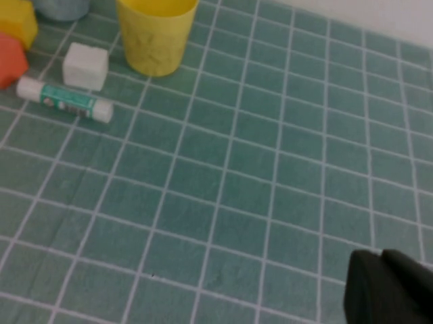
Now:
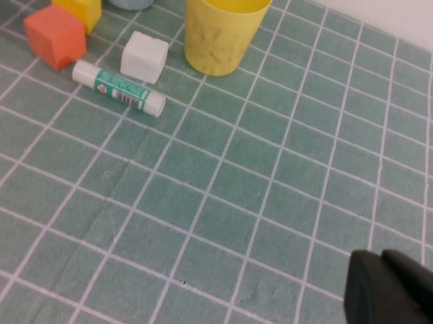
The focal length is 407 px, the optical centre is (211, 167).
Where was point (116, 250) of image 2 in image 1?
[84, 253]
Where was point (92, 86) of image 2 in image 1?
[38, 101]
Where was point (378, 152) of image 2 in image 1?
[321, 131]
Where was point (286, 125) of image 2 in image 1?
[233, 116]
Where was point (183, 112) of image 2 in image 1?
[132, 115]
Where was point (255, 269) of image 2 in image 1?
[218, 254]
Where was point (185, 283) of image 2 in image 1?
[153, 275]
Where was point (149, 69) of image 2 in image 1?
[92, 77]
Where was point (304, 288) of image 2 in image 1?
[265, 265]
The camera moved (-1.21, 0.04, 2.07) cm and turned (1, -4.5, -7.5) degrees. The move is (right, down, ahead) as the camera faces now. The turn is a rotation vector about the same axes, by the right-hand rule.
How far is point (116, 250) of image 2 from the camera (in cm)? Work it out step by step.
Same point in image 1: (84, 253)
Lens distortion: small
Without the rotation = (84, 253) rotated by (-1, 4.5, 7.5) degrees = (108, 243)
Disparity in x = 108 - 116 = -8 px, too small to triangulate
Estimated depth: about 30.7 cm
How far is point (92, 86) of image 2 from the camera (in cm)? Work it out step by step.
Same point in image 1: (38, 101)
Lens distortion: small
Without the rotation = (38, 101) rotated by (-1, 4.5, 7.5) degrees = (84, 91)
Disparity in x = 84 - 92 = -8 px, too small to triangulate
Estimated depth: about 37.5 cm
